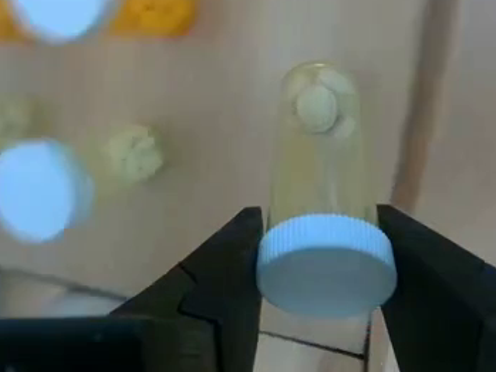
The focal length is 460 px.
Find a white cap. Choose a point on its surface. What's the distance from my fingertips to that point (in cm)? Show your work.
Where the fingertips would meet: pixel (315, 228), depth ≈ 11.0 cm
White cap: pixel (327, 277), depth ≈ 8.2 cm
Forward = object depth - fingertip depth = 8.2 - 11.0 = -2.8 cm
Right of the fingertips ≈ 0.0 cm
Down from the fingertips ≈ 0.4 cm
Straight-line distance = sqrt(forward^2 + right^2 + down^2) = sqrt((-2.8)^2 + 0.0^2 + 0.4^2) = 2.8 cm
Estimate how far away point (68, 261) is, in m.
0.201
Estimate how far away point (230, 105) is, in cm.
17.2
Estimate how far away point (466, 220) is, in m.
0.208
